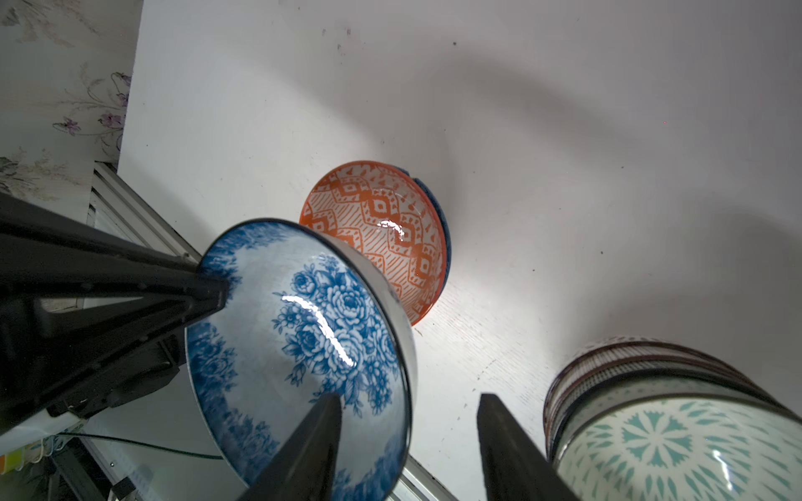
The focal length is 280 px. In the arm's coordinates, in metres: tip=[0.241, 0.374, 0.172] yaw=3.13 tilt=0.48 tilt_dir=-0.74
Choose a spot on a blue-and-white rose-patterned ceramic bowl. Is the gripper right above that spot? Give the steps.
Blue-and-white rose-patterned ceramic bowl: pixel (310, 331)
Where the gripper would land: (405, 407)
Gap right in the picture ≈ -0.073 m
Gap up in the picture ≈ -0.003 m
Picture right, in the arm's axes = (cos(yaw), sin(yaw)) = (cos(3.13), sin(3.13)) = (-1.000, 0.012)
Picture up, in the arm's axes = (-sin(yaw), cos(yaw)) = (-0.012, -1.000)
Move = gap right * picture right + gap up * picture up = -0.073 * (-1.000, 0.012) + (-0.003) * (-0.012, -1.000) = (0.073, 0.002) m
Goal = tip + move = (0.241, 0.374) + (0.073, 0.002) = (0.314, 0.376) m
Length of the move = sqrt(0.073^2 + 0.002^2) = 0.073 m
Lined up (within 0.02 m)? 0.073 >= 0.02, so no
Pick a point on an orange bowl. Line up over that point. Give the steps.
Orange bowl: pixel (369, 206)
Where the gripper would land: (405, 407)
Gap right in the picture ≈ -0.064 m
Gap up in the picture ≈ 0.063 m
Picture right, in the arm's axes = (cos(yaw), sin(yaw)) = (cos(3.13), sin(3.13)) = (-1.000, 0.012)
Picture up, in the arm's axes = (-sin(yaw), cos(yaw)) = (-0.012, -1.000)
Move = gap right * picture right + gap up * picture up = -0.064 * (-1.000, 0.012) + 0.063 * (-0.012, -1.000) = (0.063, -0.064) m
Goal = tip + move = (0.241, 0.374) + (0.063, -0.064) = (0.304, 0.310) m
Length of the move = sqrt(0.063^2 + (-0.064)^2) = 0.090 m
Lined up already (within 0.02 m)? 0.090 >= 0.02, so no
